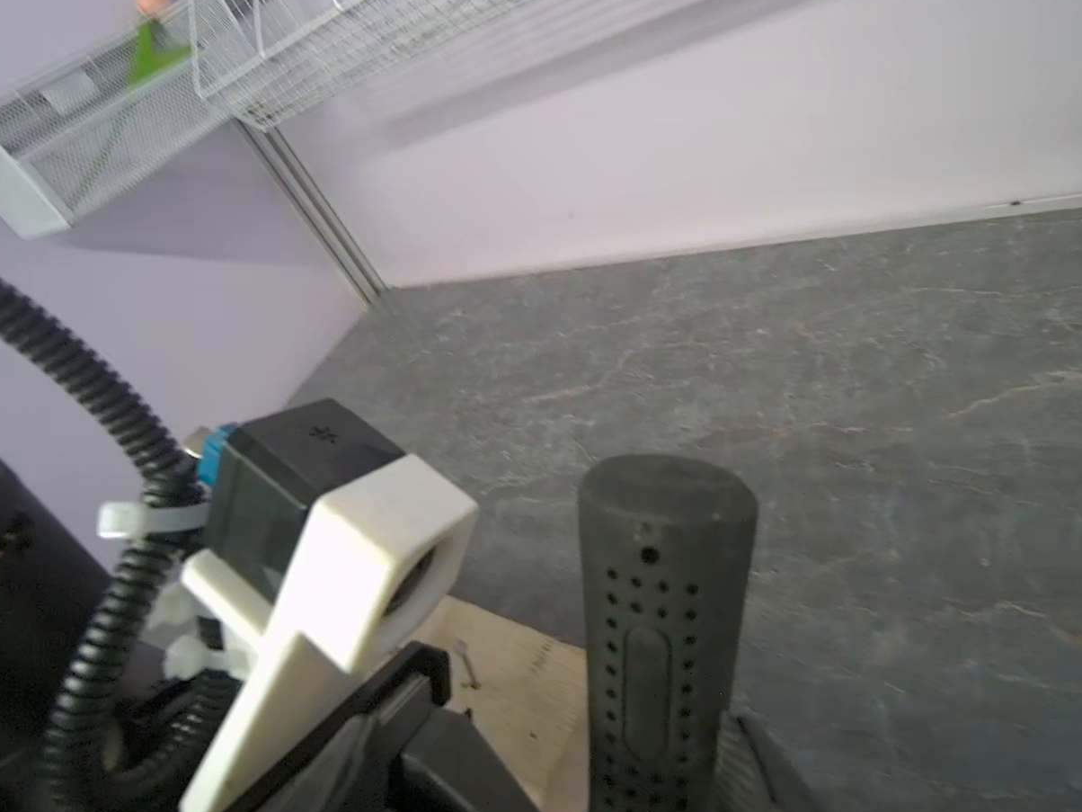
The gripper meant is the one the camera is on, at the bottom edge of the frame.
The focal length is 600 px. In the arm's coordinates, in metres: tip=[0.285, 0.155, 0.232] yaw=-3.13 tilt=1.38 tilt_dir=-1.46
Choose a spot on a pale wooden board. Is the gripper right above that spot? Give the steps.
Pale wooden board: pixel (515, 692)
Spot straight below the gripper: below the picture
Offset right in the picture ≈ -0.103 m
Offset up in the picture ≈ 0.116 m
Picture right, in the arm's axes = (cos(yaw), sin(yaw)) = (cos(-3.13), sin(-3.13)) = (-1.000, -0.012)
Picture up, in the arm's axes = (-sin(yaw), cos(yaw)) = (0.012, -1.000)
Move = offset right · picture right + offset up · picture up = -0.103 · (-1.000, -0.012) + 0.116 · (0.012, -1.000) = (0.104, -0.115) m
Goal = tip + move = (0.285, 0.155) + (0.104, -0.115) = (0.389, 0.040) m
Distance to move = √(0.104² + (-0.115)²) = 0.155 m
Lined up (within 0.02 m)? 0.155 ≥ 0.02, so no
